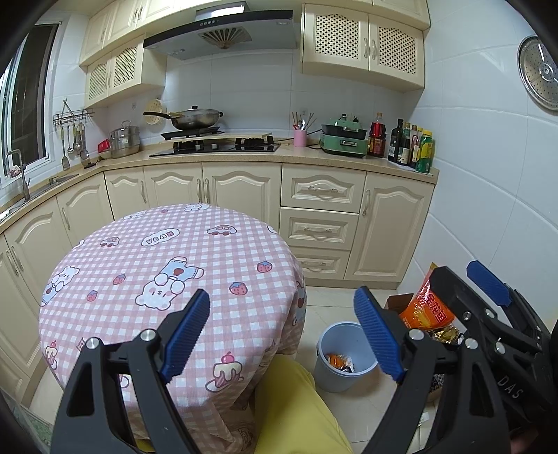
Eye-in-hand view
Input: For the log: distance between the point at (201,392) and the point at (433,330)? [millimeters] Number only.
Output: 917
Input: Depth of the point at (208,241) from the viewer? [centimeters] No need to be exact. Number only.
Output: 43
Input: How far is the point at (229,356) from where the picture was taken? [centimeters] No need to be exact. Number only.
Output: 22
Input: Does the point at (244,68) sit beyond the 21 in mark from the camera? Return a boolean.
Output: true
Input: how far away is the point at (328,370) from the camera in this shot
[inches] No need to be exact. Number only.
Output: 25
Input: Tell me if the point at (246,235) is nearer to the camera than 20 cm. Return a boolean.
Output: false
